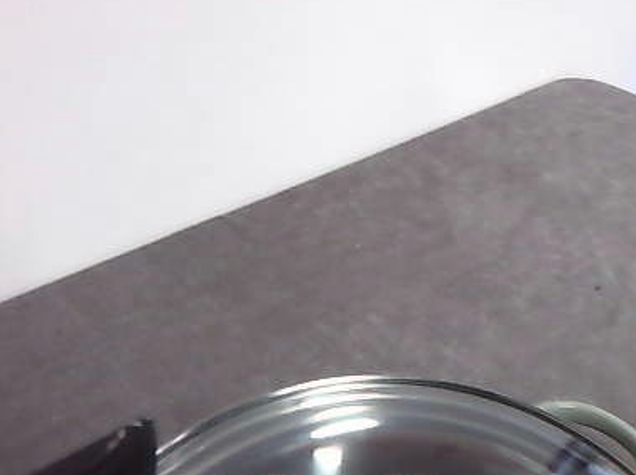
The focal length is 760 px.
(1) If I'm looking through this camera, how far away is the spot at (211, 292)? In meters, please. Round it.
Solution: 0.62m
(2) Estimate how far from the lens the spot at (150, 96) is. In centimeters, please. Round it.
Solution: 62cm
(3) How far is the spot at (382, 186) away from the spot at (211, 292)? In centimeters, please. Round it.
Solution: 22cm
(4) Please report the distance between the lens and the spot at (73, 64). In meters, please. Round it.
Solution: 0.57m
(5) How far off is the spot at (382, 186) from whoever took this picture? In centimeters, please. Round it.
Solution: 76cm
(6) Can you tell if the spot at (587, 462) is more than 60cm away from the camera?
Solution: no
